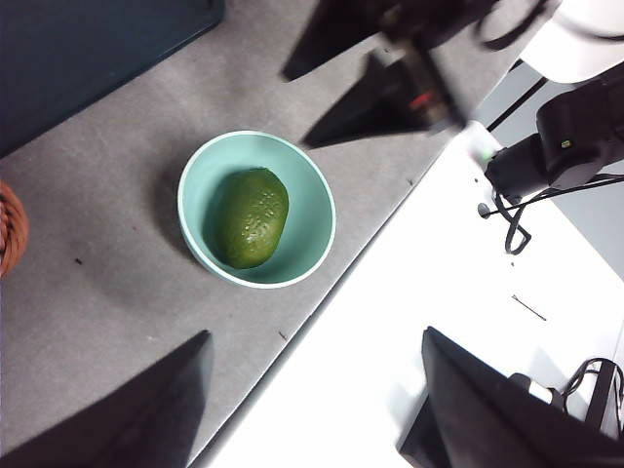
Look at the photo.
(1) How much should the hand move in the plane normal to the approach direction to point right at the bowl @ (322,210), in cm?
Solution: right: 0.1 cm / down: 3.5 cm
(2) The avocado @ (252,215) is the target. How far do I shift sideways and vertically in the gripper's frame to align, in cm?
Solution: left: 5.0 cm / down: 2.9 cm
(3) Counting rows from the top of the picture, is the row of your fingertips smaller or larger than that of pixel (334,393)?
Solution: smaller
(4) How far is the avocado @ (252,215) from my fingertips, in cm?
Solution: 20.9 cm
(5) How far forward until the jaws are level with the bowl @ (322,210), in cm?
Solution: 23.5 cm
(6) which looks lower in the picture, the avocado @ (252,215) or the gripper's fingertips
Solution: the gripper's fingertips
